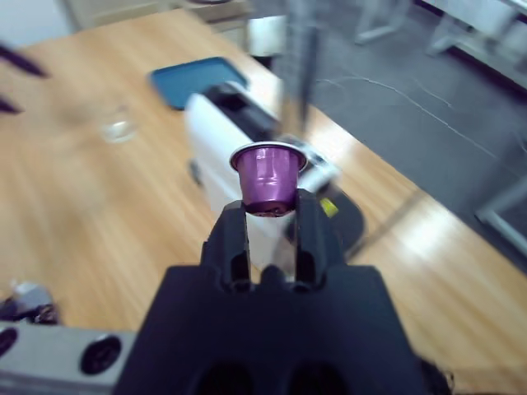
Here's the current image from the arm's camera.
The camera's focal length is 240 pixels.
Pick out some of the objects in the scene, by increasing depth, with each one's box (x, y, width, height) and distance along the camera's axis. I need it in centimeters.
white coffee machine: [185, 82, 154, 187], 29.1 cm
clear glass cup: [101, 100, 36, 43], 54.2 cm
blue tray: [151, 57, 97, 52], 63.6 cm

